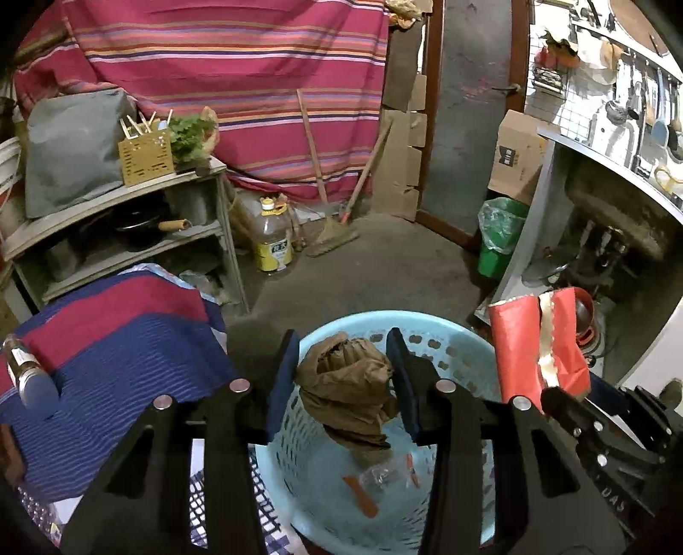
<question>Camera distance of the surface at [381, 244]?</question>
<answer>138.8 centimeters</answer>
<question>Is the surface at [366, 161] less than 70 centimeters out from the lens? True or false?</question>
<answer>false</answer>
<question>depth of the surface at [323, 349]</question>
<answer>10.6 centimeters</answer>
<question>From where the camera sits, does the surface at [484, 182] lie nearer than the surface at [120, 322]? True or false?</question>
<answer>false</answer>
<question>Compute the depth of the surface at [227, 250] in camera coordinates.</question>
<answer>76.3 centimeters</answer>
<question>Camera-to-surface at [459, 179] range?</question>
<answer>128.3 centimeters</answer>
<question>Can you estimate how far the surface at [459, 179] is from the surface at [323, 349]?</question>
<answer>144.9 centimeters</answer>
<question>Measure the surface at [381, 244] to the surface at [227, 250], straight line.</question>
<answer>84.5 centimeters</answer>
